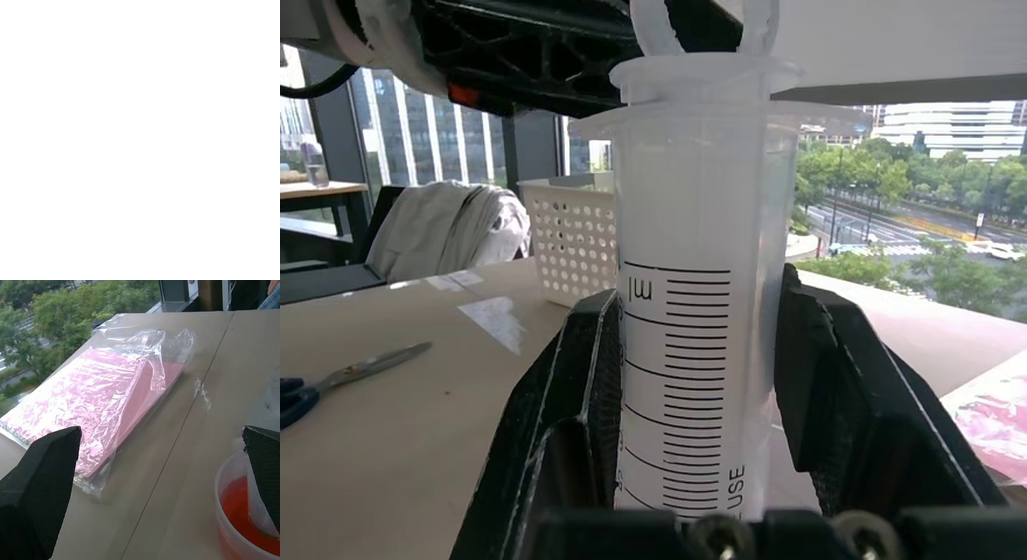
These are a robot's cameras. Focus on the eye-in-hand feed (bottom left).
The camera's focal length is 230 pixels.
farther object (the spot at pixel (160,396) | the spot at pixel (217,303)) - the spot at pixel (217,303)
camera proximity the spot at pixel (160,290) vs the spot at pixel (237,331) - the spot at pixel (237,331)
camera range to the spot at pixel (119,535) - 25.9 cm
